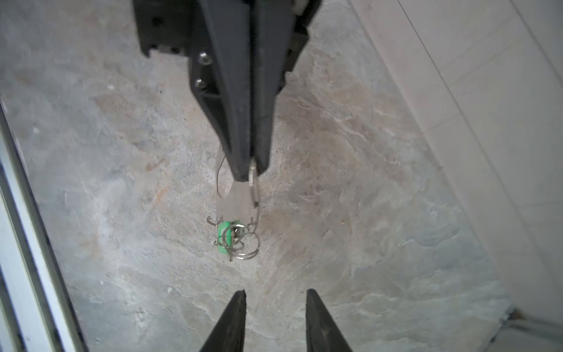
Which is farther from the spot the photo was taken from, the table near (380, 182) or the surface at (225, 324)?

The table near (380, 182) is more distant.

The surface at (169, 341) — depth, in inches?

Roughly 10 in.

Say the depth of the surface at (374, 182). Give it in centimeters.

41 cm, roughly.

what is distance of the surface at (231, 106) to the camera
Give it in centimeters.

The depth is 10 cm.

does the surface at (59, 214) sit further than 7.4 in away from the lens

Yes.

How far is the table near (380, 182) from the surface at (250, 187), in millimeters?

approx 396 mm

